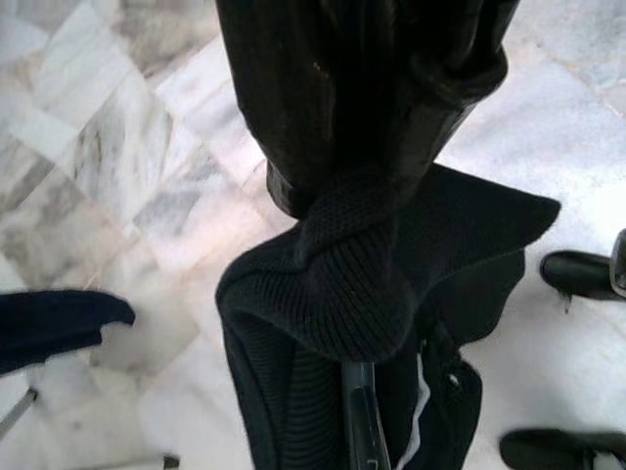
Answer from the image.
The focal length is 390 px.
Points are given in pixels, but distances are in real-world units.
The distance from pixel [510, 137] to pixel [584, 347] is 35.9 centimeters.
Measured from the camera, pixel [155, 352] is 87.3 centimeters away.
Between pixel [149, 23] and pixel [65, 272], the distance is 65.8 centimeters.
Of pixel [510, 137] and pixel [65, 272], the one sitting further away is pixel [65, 272].
